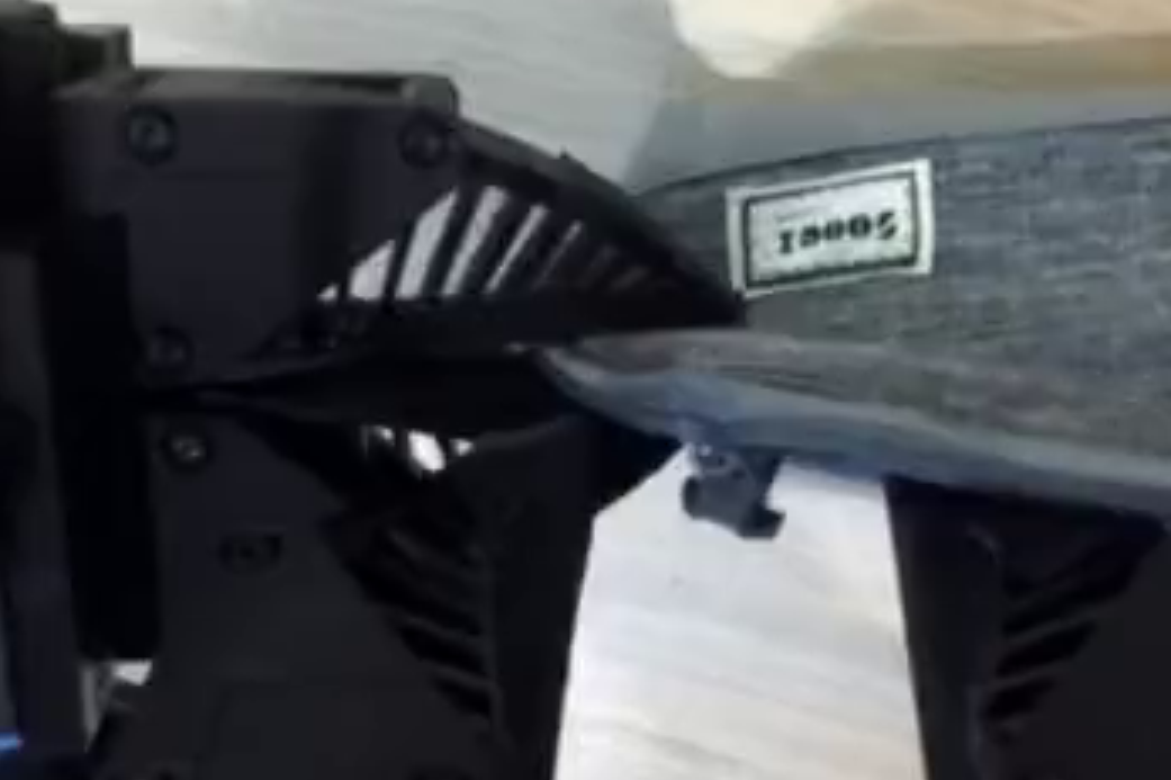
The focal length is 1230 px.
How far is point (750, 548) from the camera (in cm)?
29.8
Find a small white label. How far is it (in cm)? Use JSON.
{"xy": [828, 231], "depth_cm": 21.3}
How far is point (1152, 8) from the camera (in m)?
0.229
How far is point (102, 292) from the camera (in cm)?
16.3
